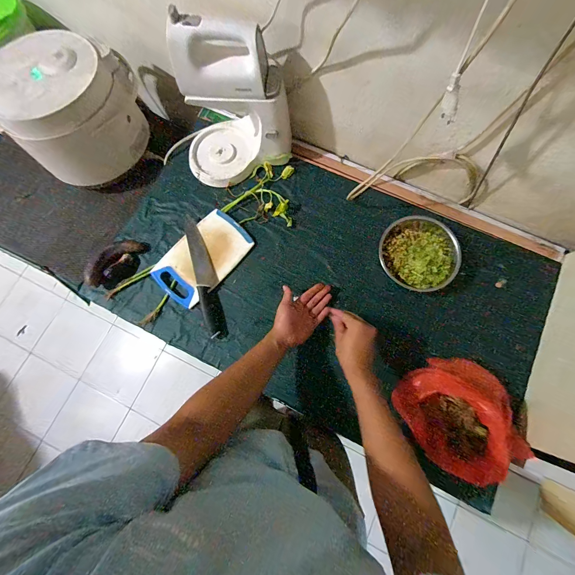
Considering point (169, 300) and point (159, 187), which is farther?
point (159, 187)

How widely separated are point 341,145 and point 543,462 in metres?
0.81

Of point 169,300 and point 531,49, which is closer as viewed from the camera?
point 531,49

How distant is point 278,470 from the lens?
16.29 inches

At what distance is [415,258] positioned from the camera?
0.66 meters

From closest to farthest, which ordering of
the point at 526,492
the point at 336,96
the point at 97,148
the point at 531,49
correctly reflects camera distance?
the point at 531,49, the point at 526,492, the point at 336,96, the point at 97,148

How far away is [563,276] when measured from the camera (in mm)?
672

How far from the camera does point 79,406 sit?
1497 millimetres

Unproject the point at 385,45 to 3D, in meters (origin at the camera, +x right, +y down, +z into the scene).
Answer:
(0.181, -0.446, 0.526)

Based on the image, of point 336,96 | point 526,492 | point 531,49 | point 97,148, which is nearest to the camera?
point 531,49

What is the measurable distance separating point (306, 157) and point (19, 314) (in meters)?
1.65

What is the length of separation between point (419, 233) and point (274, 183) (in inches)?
15.57

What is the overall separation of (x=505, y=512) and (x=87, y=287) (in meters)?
1.03

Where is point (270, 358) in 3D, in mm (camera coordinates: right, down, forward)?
(-33, 139, 560)

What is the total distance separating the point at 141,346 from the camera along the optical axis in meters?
1.60

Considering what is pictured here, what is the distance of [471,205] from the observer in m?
0.74

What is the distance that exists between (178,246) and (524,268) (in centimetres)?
85.6

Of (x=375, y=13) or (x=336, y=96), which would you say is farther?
(x=336, y=96)

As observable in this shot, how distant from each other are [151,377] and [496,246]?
4.923ft

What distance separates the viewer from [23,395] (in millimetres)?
1364

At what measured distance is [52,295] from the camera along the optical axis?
146.9cm

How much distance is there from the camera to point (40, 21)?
0.78 meters

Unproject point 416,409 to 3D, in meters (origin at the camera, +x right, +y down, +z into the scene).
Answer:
(0.263, 0.247, 0.579)
